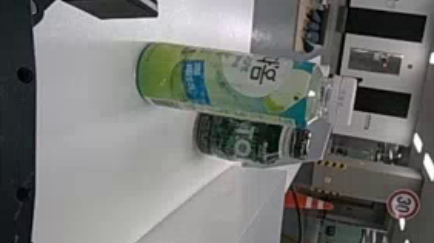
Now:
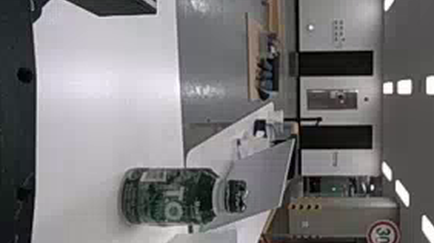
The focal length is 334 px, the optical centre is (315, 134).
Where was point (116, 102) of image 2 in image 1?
[201, 37]
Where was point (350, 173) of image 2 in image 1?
[379, 138]
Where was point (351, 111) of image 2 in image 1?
[392, 76]
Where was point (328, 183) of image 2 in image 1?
[356, 145]
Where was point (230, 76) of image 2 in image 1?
[279, 22]
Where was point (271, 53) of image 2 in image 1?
[322, 4]
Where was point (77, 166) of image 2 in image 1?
hidden
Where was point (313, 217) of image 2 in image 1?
[336, 175]
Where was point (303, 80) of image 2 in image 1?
[349, 37]
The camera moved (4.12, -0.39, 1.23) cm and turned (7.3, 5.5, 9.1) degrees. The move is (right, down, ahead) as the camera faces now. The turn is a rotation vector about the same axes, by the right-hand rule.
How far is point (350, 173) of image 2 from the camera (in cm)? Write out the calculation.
Same point in image 1: (379, 138)
Lens distortion: small
With the camera's turn undone = (379, 138) rotated by (-7.3, -5.5, -9.1) degrees = (350, 173)
Parallax in x = 350 - 350 = 0 px, too small to triangulate
Estimated depth ≈ 1132.4 cm
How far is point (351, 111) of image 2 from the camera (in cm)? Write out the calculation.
Same point in image 1: (392, 76)
Lens distortion: small
With the camera's turn undone = (392, 76) rotated by (-7.3, -5.5, -9.1) degrees = (352, 111)
Parallax in x = 352 - 351 = 1 px, too small to triangulate
Estimated depth ≈ 1111.7 cm
